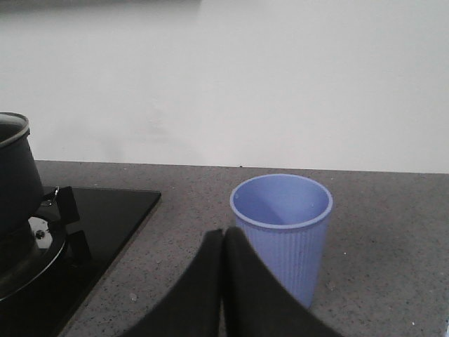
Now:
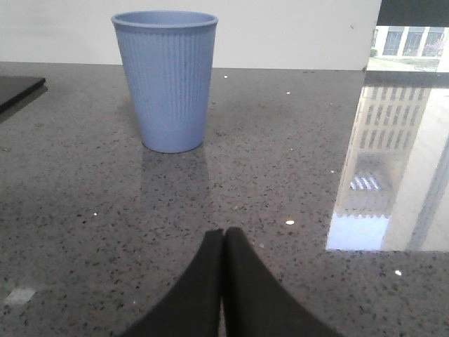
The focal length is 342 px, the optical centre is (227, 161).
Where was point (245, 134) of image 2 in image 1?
[357, 290]
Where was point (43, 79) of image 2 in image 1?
[159, 194]
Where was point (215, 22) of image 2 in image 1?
[329, 211]
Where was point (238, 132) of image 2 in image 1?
[348, 285]
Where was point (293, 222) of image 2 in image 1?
out of view
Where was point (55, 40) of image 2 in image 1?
[168, 146]
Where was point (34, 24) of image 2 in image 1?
[151, 134]
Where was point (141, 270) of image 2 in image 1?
out of view
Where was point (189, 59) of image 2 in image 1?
[304, 248]
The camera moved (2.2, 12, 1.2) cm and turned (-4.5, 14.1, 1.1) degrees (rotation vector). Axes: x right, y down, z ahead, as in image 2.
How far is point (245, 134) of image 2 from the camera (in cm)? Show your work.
Match in image 1: (357, 290)
Lens distortion: small
Corrected for the turn = (357, 290) rotated by (4.5, -14.1, -1.1) degrees = (267, 252)
Disparity in y = 252 - 134 = 118 px
Pixels from centre = 252 - 161 = 91 px
Depth = (focal length · move down - pixels from centre · move ahead) / disparity = (342 · 12 - 91 · 1.2) / 118 = (4104 - 109.2) / 118 = 3994.8 / 118 = 33.9 cm
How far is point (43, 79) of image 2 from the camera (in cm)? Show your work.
Match in image 1: (159, 194)
Lens distortion: small
Corrected for the turn = (159, 194) rotated by (4.5, -14.1, -1.1) degrees = (66, 171)
Disparity in y = 171 - 79 = 92 px
Pixels from centre = 171 - 161 = 10 px
Depth = (focal length · move down - pixels from centre · move ahead) / disparity = (342 · 12 - 10 · 1.2) / 92 = (4104 - 12) / 92 = 4092 / 92 = 44.5 cm
